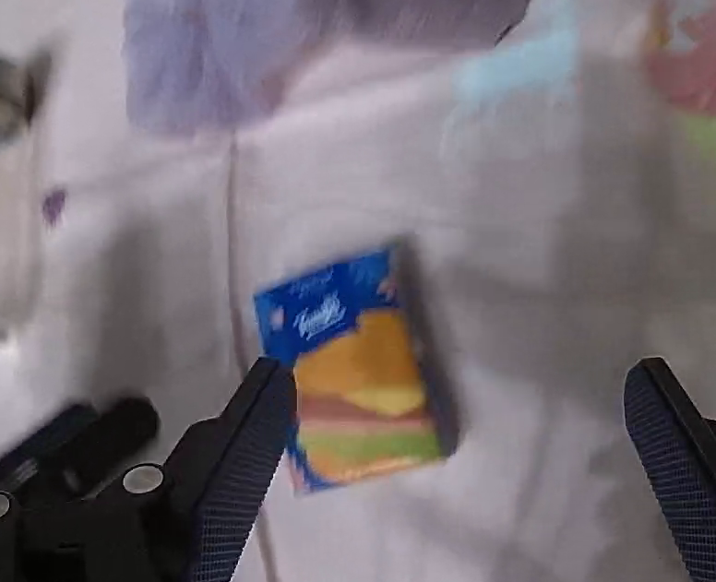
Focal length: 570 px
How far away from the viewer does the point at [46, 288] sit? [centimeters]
27.8 cm.
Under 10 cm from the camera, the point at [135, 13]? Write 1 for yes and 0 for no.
0
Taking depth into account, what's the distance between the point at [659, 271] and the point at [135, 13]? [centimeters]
It comes to 26.6 cm.
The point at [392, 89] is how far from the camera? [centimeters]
It's roughly 22.3 cm from the lens.
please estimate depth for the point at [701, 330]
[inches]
The camera is 6.5 in from the point at [701, 330].
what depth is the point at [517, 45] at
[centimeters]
Roughly 20.8 cm from the viewpoint.
